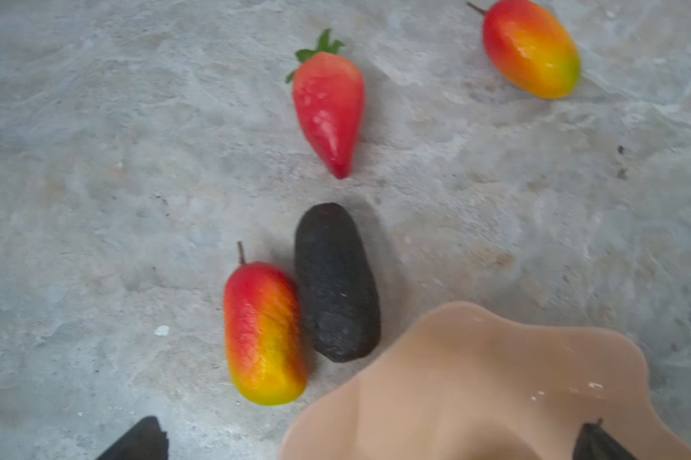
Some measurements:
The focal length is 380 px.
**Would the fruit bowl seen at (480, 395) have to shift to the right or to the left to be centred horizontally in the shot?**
Left.

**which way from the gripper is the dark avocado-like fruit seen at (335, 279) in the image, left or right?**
Left.

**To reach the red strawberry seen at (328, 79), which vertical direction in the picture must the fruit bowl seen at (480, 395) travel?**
Up.

